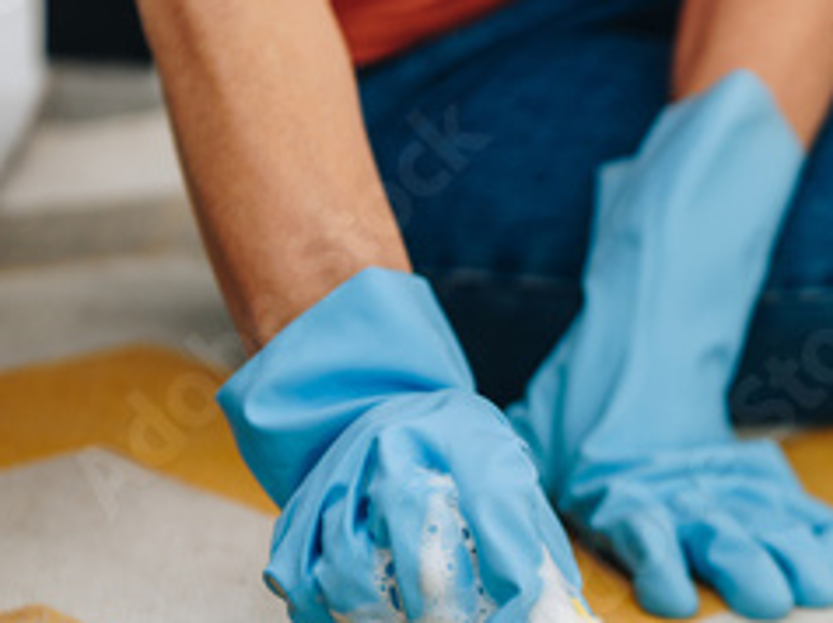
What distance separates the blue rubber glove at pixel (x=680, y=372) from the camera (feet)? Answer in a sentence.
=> From the viewpoint of this photo, the blue rubber glove at pixel (x=680, y=372) is 4.0 ft away.
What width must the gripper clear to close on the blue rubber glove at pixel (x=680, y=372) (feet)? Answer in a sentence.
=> A gripper closing on the blue rubber glove at pixel (x=680, y=372) needs an opening of about 0.3 ft.
